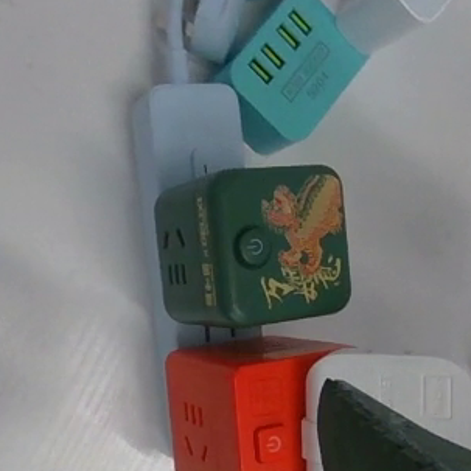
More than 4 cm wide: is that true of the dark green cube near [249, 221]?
yes
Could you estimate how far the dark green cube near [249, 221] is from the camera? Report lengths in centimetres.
25 cm
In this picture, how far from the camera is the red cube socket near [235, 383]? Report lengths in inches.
10 in
